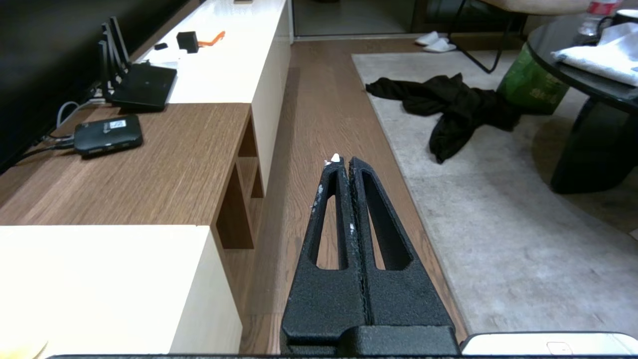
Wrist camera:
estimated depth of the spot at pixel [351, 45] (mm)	2186
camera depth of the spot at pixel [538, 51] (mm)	917
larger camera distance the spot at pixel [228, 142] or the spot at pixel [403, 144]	spot at pixel [403, 144]
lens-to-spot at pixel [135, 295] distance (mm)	372
